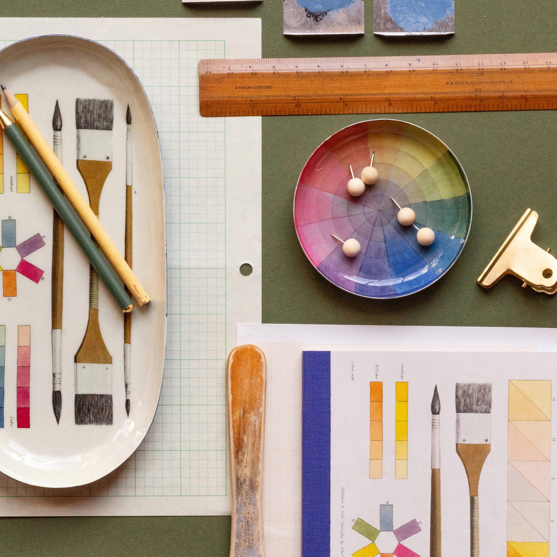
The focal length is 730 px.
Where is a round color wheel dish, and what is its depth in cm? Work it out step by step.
Pixel: (376, 208)
Edge pixels: (341, 286), (424, 130)
Size in pixels = √((424 - 341)² + (286 - 130)²) = 177 px
Real size ≈ 10.4 cm
Distance = focal length · real size / size in pixels = 730 · 10.4 / 177 = 42.9 cm
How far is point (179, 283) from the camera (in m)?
0.43
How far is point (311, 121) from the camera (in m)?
0.43
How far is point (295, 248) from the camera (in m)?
0.43
